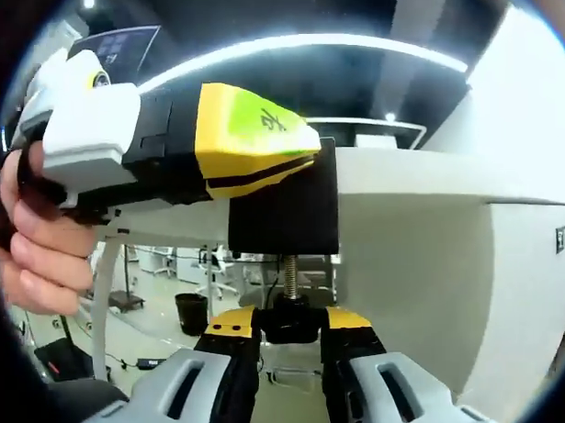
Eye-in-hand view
Estimate the camera's range to the point at (346, 204). Use m. Format: JSON
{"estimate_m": 0.095}
Is the point at (240, 68) nearer the camera than the point at (256, 314), or is it the reverse? Format: JSON
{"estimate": "point at (256, 314)"}
Now find how far the point at (346, 204) is from the point at (334, 174). Use m. Format: JSON
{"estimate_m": 0.021}
Let me know the depth of the point at (267, 61). Use m. Format: JSON
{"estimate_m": 1.981}
Estimate the camera's range to the point at (334, 174). Use m. Format: JSON
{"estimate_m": 0.081}
What's the distance from my viewpoint to the point at (245, 303) in m? Format: JSON
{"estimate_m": 0.866}
Need depth of the point at (178, 192) from the camera. Use m. Format: JSON
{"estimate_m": 0.065}
